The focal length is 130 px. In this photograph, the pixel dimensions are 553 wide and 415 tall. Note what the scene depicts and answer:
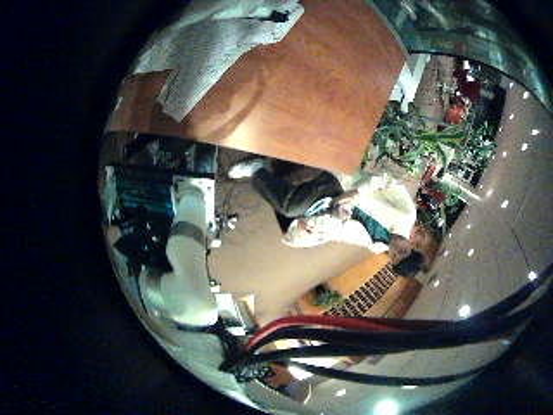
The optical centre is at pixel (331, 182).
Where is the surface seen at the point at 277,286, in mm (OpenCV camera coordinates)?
(-1140, 2174, 2135)

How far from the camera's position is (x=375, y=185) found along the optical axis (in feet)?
2.769

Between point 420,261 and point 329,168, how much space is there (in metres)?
0.715

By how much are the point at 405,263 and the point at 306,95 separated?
2.856 ft

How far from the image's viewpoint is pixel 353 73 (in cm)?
31.1

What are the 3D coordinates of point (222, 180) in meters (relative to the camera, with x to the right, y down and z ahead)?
(-0.884, -0.016, 0.849)

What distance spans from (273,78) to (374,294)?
5.800m

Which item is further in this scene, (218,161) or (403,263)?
(218,161)

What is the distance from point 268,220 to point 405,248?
1.318 metres

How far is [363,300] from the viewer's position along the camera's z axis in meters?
3.521

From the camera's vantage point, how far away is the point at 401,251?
0.648 metres

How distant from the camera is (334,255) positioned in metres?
2.887

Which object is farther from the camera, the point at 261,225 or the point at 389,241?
the point at 261,225

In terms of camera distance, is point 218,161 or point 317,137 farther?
point 218,161

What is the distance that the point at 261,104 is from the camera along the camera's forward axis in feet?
0.769

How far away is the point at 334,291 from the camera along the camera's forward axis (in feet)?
11.018

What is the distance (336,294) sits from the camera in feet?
10.747

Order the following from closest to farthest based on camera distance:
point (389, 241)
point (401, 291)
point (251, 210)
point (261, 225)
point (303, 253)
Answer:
point (389, 241) → point (251, 210) → point (261, 225) → point (303, 253) → point (401, 291)

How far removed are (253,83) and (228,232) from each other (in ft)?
4.754

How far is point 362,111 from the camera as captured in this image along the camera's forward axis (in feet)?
1.320

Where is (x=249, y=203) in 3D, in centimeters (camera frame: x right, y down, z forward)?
(-77.6, 19.4, 109.6)

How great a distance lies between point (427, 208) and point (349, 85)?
20.436 feet

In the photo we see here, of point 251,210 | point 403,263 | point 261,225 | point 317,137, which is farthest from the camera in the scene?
point 261,225
